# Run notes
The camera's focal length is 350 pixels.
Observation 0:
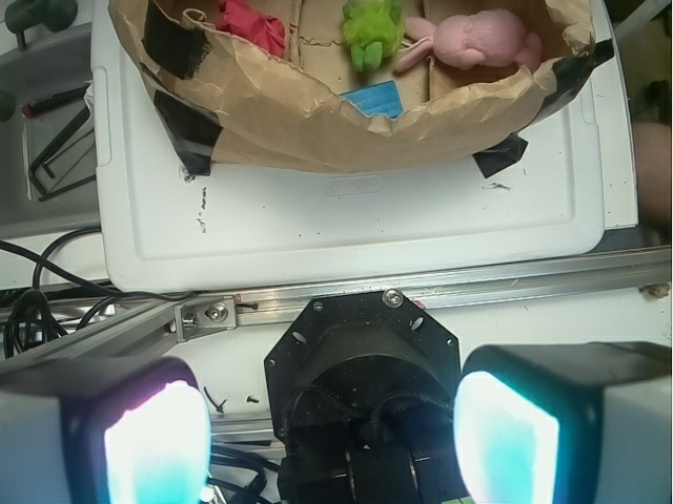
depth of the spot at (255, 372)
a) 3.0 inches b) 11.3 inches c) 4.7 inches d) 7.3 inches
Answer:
b) 11.3 inches
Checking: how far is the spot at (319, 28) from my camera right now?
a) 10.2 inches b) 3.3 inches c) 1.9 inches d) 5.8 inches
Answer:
a) 10.2 inches
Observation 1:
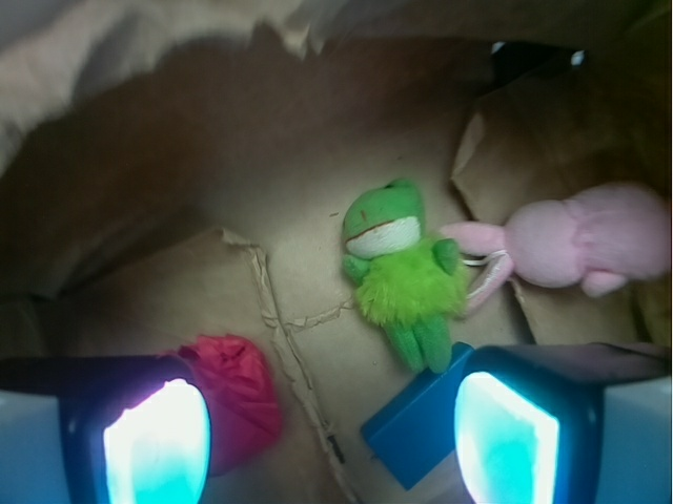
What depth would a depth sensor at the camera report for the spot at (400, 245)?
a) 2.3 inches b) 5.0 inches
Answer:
b) 5.0 inches
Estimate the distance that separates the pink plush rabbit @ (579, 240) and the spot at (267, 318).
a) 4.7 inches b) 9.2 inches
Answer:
a) 4.7 inches
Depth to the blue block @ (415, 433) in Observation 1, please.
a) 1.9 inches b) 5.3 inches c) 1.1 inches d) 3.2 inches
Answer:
b) 5.3 inches
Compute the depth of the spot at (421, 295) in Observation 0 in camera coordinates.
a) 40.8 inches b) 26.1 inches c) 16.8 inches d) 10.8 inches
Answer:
d) 10.8 inches
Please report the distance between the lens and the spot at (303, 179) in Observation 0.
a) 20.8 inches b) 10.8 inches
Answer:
b) 10.8 inches
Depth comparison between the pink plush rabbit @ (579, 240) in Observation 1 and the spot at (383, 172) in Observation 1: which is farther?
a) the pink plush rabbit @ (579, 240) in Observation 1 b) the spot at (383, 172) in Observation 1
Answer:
b) the spot at (383, 172) in Observation 1
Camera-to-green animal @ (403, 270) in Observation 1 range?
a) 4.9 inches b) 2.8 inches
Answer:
a) 4.9 inches
